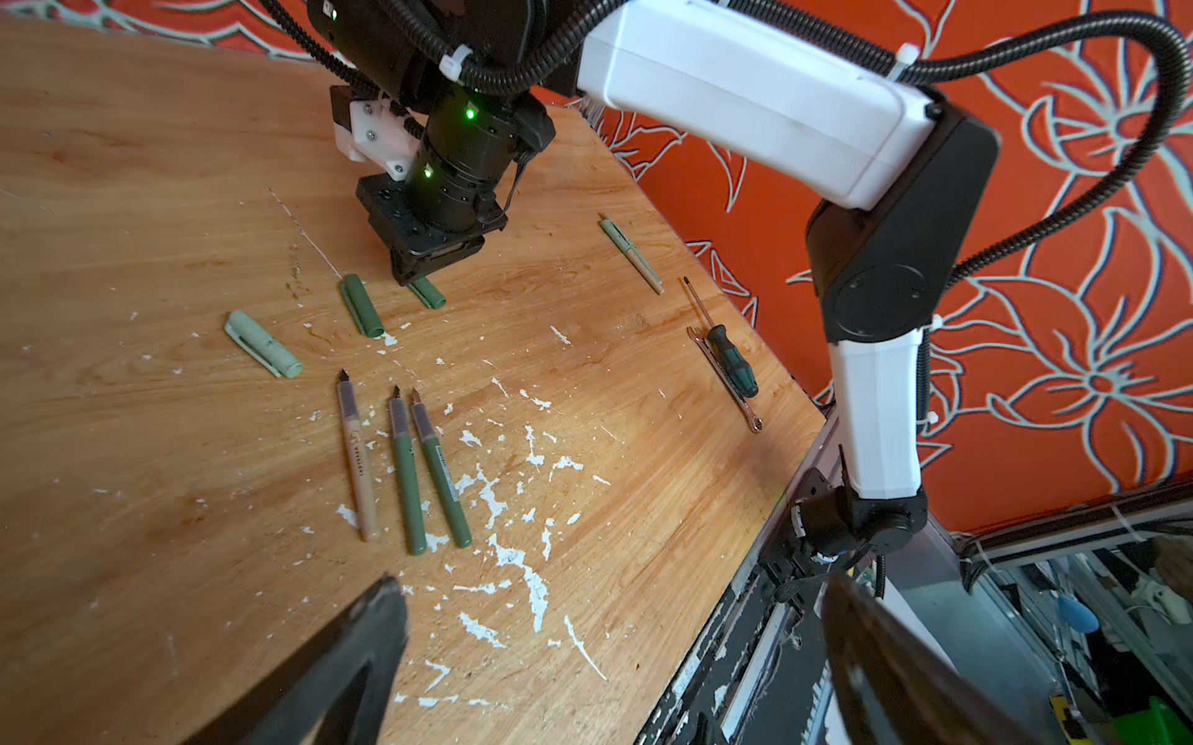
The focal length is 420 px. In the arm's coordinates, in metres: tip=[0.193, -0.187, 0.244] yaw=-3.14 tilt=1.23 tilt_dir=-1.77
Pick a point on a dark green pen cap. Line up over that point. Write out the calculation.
Dark green pen cap: pixel (361, 305)
Where the gripper would land: (407, 690)
Offset right in the image ≈ -0.109 m
Offset up in the image ≈ 0.241 m
Image right, in the arm's axes = (cos(yaw), sin(yaw)) = (cos(-3.14), sin(-3.14)) = (-1.000, -0.002)
Image up, in the arm's axes = (-sin(yaw), cos(yaw)) = (0.002, -1.000)
Move = offset right × image right + offset up × image up = -0.109 × (-1.000, -0.002) + 0.241 × (0.002, -1.000) = (0.109, -0.241) m
Goal = tip + move = (0.193, -0.187) + (0.109, -0.241) = (0.302, -0.428) m
Length of the move = √(0.109² + (-0.241)²) = 0.265 m
Already lined up (within 0.02 m)? 0.265 ≥ 0.02, so no
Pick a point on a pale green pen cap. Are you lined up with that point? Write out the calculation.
Pale green pen cap: pixel (263, 336)
Where the gripper would land: (407, 690)
Offset right in the image ≈ -0.154 m
Offset up in the image ≈ 0.185 m
Image right, in the arm's axes = (cos(yaw), sin(yaw)) = (cos(-3.14), sin(-3.14)) = (-1.000, -0.002)
Image up, in the arm's axes = (-sin(yaw), cos(yaw)) = (0.002, -1.000)
Move = offset right × image right + offset up × image up = -0.154 × (-1.000, -0.002) + 0.185 × (0.002, -1.000) = (0.154, -0.185) m
Goal = tip + move = (0.193, -0.187) + (0.154, -0.185) = (0.347, -0.372) m
Length of the move = √(0.154² + (-0.185)²) = 0.241 m
Lined up (within 0.02 m)? 0.241 ≥ 0.02, so no
